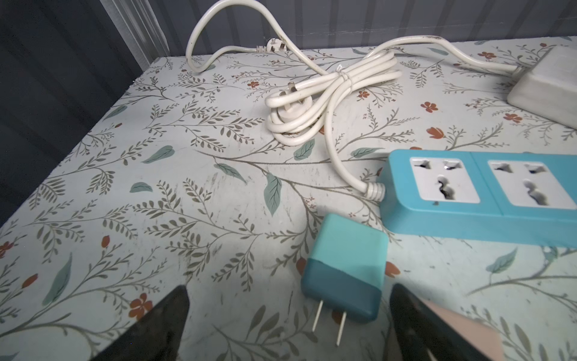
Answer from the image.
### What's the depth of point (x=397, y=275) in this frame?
Maybe 13.2 centimeters.

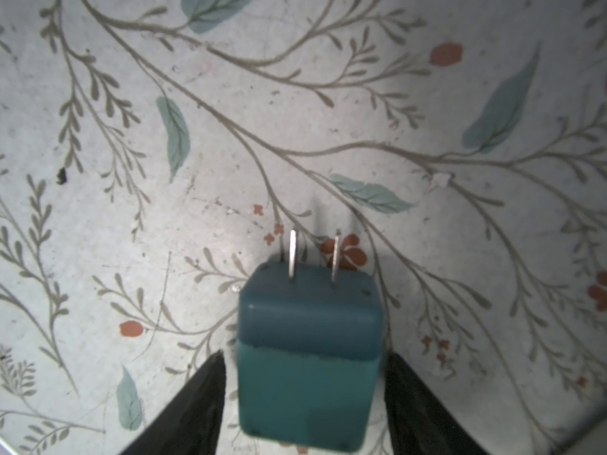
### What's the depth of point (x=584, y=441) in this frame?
Maybe 9.3 centimeters.

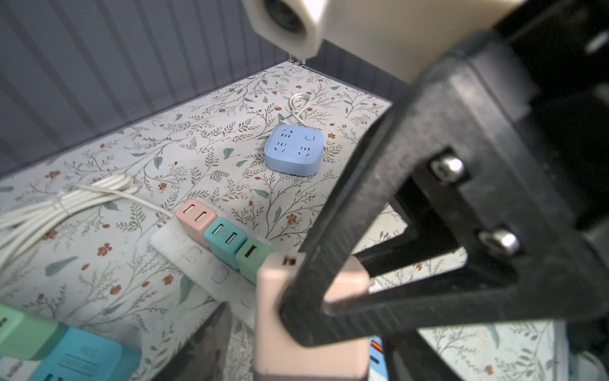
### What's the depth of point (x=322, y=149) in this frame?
Maybe 37.4 centimeters.

